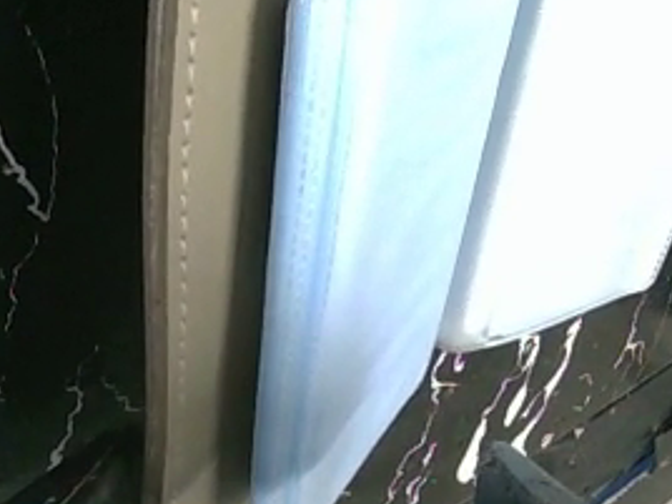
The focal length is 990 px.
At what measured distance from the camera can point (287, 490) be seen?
0.143m

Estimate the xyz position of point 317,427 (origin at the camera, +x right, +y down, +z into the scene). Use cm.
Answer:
(-0.3, 2.5, 14.1)

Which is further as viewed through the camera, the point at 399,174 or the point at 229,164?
the point at 399,174

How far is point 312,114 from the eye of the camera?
111mm

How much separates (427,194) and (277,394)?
0.122ft

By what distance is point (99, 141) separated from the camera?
0.124m

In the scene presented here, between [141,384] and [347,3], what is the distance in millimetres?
75

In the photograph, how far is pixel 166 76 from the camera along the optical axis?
10.0 centimetres

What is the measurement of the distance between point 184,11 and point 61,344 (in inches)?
2.35

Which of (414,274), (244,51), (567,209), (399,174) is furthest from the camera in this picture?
(567,209)

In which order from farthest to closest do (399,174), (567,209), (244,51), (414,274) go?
(567,209) > (414,274) > (399,174) > (244,51)

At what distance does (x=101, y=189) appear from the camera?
12.9 centimetres

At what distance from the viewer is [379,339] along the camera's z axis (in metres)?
0.152

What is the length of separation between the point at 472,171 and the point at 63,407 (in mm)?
75

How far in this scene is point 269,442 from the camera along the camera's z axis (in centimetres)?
13.8

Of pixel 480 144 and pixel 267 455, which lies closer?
pixel 267 455

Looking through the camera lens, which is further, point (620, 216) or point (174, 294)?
point (620, 216)

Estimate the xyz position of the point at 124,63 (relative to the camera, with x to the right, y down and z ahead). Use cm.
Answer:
(-2.6, -2.3, 12.1)

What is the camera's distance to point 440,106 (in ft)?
0.451

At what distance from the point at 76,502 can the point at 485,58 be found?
85mm

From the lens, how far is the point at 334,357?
13.6 centimetres

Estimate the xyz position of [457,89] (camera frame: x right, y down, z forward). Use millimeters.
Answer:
(17, -23, 141)

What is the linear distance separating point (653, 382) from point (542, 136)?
0.227 metres
